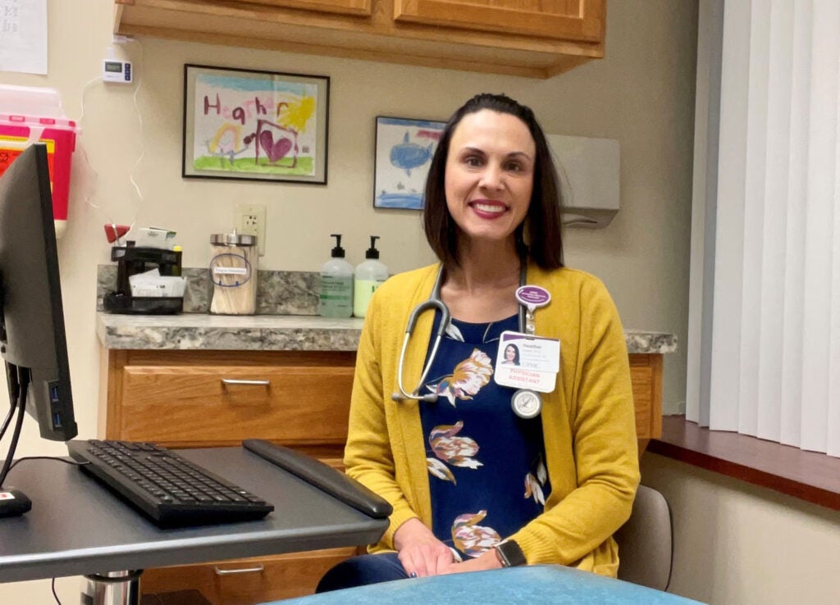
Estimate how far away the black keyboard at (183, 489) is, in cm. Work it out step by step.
Edge pixels: (68, 444), (273, 511)
Physical span ≈ 23.3 cm
Span in the image = sqrt((273 - 68)^2 + (511 - 444)^2) = 216 px
Focal length ≈ 880 px
Distance = focal length * physical span / span in the image = 880 * 23.3 / 216 = 94.9 cm
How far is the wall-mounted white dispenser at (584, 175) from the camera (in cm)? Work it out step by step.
Edge pixels: (584, 136), (584, 227)
Physical span ≈ 27.1 cm
Span in the image = 227 - 136 = 91 px
Distance = focal length * physical span / span in the image = 880 * 27.1 / 91 = 262.1 cm
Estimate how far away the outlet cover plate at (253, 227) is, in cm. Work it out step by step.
Edge pixels: (260, 204), (259, 255)
Physical span ≈ 13.8 cm
Span in the image = sqrt((260 - 259)^2 + (255 - 204)^2) = 51 px
Distance = focal length * physical span / span in the image = 880 * 13.8 / 51 = 238.1 cm
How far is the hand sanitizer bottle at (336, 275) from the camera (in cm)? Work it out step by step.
Edge pixels: (337, 234), (335, 318)
Physical span ≈ 22.6 cm
Span in the image = sqrt((337 - 335)^2 + (318 - 234)^2) = 84 px
Distance = focal length * physical span / span in the image = 880 * 22.6 / 84 = 236.8 cm
